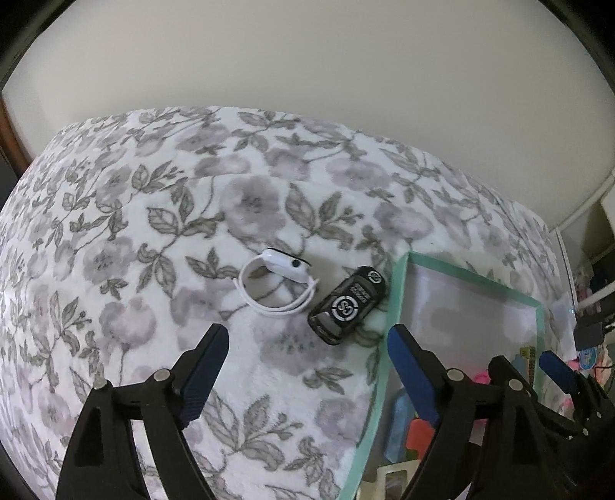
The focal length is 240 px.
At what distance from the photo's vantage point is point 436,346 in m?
0.182

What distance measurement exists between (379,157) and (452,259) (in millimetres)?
160

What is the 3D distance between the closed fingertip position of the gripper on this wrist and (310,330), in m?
0.053

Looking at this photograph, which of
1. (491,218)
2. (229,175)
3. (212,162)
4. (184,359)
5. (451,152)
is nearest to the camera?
(184,359)

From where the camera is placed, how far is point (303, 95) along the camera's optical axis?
28.1 cm

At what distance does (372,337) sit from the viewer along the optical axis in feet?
0.602

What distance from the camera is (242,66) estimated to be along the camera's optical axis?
248 mm

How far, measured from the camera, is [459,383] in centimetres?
6.2

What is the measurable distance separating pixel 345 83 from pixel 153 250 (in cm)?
31.6

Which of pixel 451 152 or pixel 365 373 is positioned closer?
pixel 365 373

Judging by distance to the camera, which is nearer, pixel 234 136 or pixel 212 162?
pixel 212 162

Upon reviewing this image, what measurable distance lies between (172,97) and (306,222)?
1.169 ft

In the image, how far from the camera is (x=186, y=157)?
9.72 inches

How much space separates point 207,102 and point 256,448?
46.0cm

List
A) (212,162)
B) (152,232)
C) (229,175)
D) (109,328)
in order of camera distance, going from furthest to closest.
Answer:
1. (212,162)
2. (229,175)
3. (152,232)
4. (109,328)

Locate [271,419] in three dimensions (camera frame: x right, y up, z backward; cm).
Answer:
(-2.6, -11.6, -14.8)

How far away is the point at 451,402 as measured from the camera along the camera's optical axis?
55 mm

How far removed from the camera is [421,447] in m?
0.124

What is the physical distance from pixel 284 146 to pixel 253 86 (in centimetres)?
13.3

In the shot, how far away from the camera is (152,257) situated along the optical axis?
189mm

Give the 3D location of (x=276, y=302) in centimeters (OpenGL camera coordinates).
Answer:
(-2.4, -3.0, -18.7)

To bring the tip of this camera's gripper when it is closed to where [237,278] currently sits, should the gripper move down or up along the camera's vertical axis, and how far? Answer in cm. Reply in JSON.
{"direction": "up", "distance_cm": 2.3}

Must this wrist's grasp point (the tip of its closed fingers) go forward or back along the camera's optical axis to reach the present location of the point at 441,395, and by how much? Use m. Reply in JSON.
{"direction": "back", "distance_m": 0.069}

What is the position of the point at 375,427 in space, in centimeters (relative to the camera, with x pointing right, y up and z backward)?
(4.6, -10.9, -12.5)

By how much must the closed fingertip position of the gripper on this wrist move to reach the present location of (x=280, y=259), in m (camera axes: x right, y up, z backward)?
(-0.018, 0.038, -0.040)

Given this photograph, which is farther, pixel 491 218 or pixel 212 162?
pixel 491 218

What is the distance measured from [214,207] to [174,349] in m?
0.138
